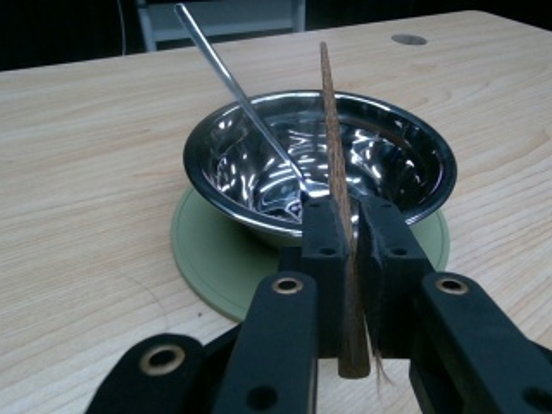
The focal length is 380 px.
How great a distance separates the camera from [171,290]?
0.189m

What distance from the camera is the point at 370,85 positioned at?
381 millimetres

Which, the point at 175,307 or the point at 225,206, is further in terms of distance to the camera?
the point at 175,307

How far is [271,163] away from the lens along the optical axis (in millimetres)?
232

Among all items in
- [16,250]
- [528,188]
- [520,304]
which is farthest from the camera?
[528,188]

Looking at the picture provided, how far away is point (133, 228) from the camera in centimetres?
22.2

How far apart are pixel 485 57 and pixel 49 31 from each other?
5.454 feet

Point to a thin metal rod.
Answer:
[237, 85]

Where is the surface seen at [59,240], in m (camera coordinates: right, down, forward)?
(-0.118, 0.019, 0.216)

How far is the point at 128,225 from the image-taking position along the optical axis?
0.224 m

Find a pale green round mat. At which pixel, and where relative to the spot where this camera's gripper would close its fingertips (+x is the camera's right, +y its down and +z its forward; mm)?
[209, 259], offset (-54, 20, 86)

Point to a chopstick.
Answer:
[335, 163]

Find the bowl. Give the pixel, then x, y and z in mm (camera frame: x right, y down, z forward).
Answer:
[202, 169], at (-34, -17, 179)

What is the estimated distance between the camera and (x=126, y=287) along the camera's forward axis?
191 millimetres

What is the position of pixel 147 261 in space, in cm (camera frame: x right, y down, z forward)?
(-6.7, 2.9, 20.3)

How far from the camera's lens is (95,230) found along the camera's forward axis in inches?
8.72

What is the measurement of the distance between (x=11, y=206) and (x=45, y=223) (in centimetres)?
3.1

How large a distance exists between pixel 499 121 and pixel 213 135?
26.5 cm

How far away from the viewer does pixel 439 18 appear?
587 mm

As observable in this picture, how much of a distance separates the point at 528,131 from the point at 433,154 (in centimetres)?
18.3

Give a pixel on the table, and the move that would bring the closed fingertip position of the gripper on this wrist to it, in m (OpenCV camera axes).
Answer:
(54, 173), offset (-0.167, -0.030, 0.151)

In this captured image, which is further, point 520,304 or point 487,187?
point 487,187
